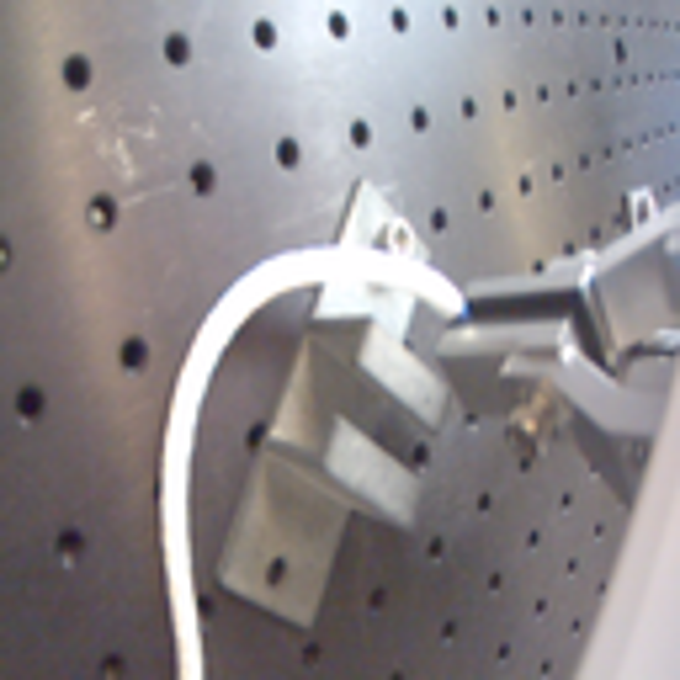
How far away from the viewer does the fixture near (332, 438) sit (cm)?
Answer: 11.6 cm
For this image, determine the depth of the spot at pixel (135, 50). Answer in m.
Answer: 0.116 m
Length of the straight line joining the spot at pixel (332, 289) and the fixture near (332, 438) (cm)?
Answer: 3.8 cm
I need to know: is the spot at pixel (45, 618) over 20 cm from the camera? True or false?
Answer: false
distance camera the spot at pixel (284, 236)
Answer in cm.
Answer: 14.0 cm
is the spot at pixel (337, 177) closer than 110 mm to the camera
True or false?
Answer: false
